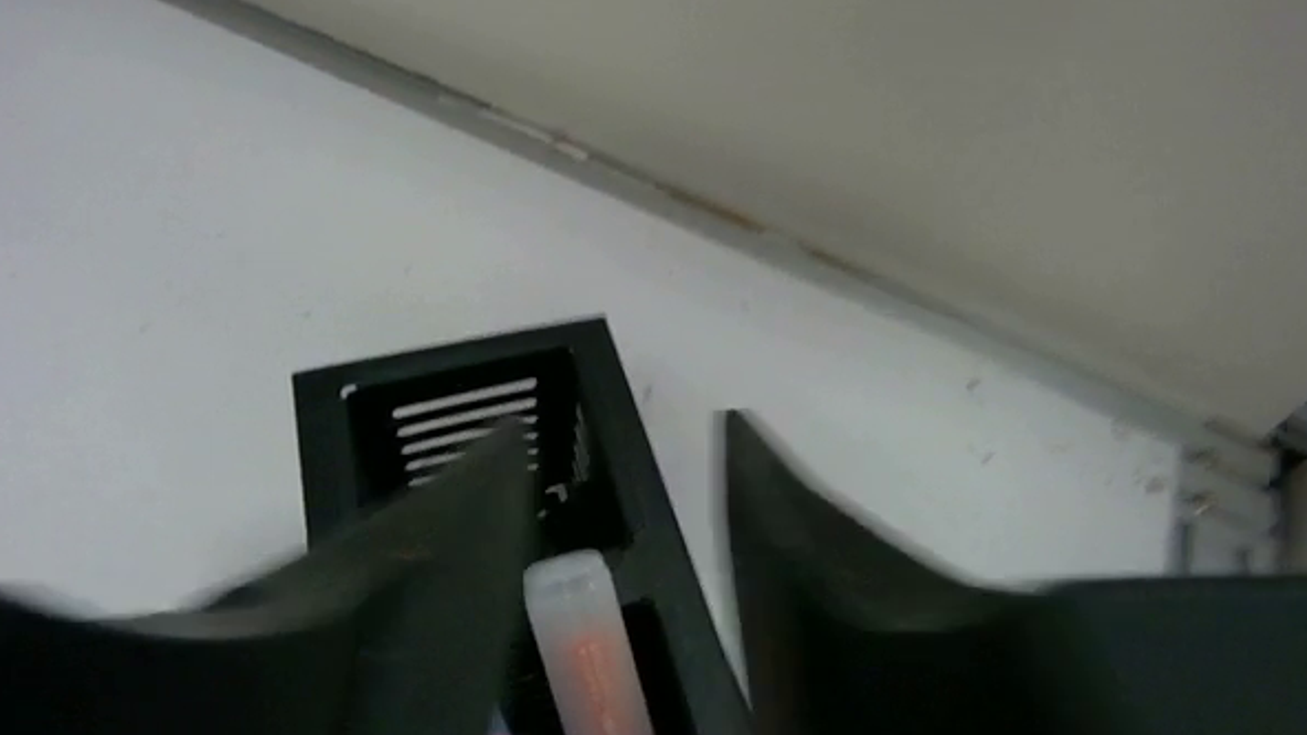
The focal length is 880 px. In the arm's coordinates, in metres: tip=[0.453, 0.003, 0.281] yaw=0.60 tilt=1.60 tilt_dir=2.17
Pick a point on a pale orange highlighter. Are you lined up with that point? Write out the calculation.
Pale orange highlighter: pixel (586, 667)
Spot straight below the gripper: (574, 667)
Offset right in the picture ≈ 0.003 m
Offset up in the picture ≈ 0.001 m
Picture right, in the arm's axes = (cos(yaw), sin(yaw)) = (cos(0.60), sin(0.60)) = (0.825, 0.565)
Picture up, in the arm's axes = (-sin(yaw), cos(yaw)) = (-0.565, 0.825)
Move = offset right × picture right + offset up × picture up = 0.003 × (0.825, 0.565) + 0.001 × (-0.565, 0.825) = (0.002, 0.003) m
New position = tip + move = (0.453, 0.003) + (0.002, 0.003) = (0.455, 0.006) m
Length of the move = √(0.002² + 0.003²) = 0.004 m
Lined up (within 0.02 m)? 0.004 < 0.02, so yes
